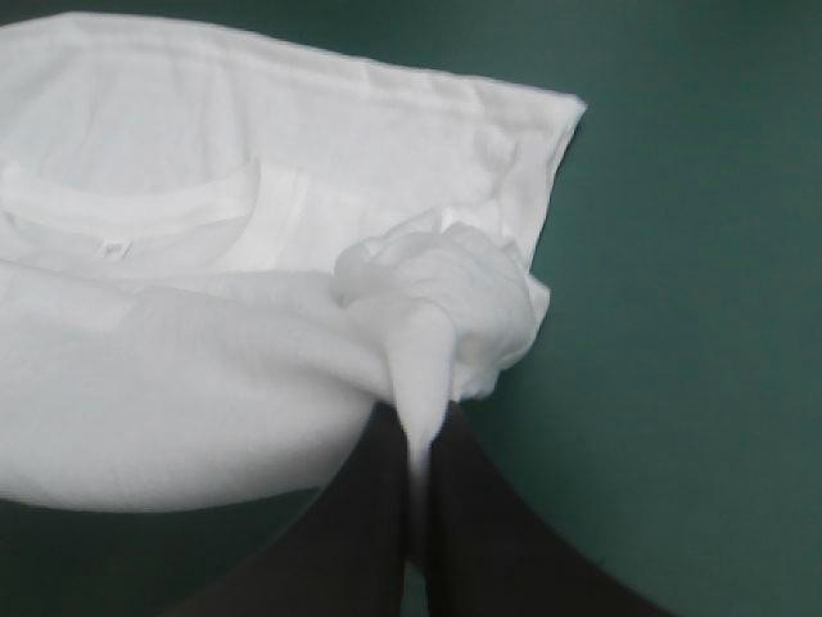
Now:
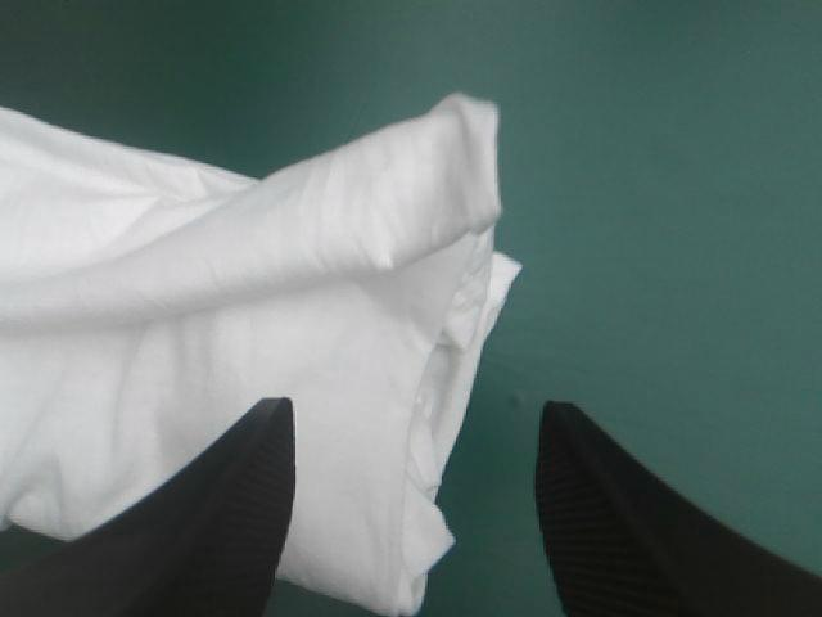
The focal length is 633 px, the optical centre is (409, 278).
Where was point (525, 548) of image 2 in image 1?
[598, 305]
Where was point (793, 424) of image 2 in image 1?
[812, 210]
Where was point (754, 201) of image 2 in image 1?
[772, 51]
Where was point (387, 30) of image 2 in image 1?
out of view
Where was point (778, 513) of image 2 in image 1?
[803, 276]
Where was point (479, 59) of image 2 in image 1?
out of view
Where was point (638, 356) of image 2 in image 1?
[685, 166]
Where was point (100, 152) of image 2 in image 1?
[295, 48]
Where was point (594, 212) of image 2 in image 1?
[647, 67]
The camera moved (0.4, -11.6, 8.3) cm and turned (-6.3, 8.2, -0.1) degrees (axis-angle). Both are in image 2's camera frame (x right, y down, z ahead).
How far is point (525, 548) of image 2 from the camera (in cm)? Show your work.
Match in image 1: (598, 305)
Lens distortion: small
Without the rotation = (598, 305) rotated by (6.3, -8.2, 0.1) degrees = (503, 236)
Shift in y = 236 - 548 = -312 px
Pixels from centre = 236 - 278 = -42 px
Depth = (focal length * move down - pixels from centre * move ahead) / shift = (633 * (-11.6) - (-42) * 8.3) / (-312) = (-7342.8 - (-348.6)) / (-312) = -6994.2 / (-312) = 22.4 cm
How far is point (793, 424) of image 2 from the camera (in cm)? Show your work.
Match in image 1: (812, 210)
Lens distortion: small
Without the rotation = (812, 210) rotated by (6.3, -8.2, 0.1) degrees = (700, 147)
Shift in y = 147 - 424 = -277 px
Pixels from centre = 147 - 278 = -131 px
Depth = (focal length * move down - pixels from centre * move ahead) / shift = (633 * (-11.6) - (-131) * 8.3) / (-277) = (-7342.8 - (-1087.3)) / (-277) = -6255.5 / (-277) = 22.6 cm
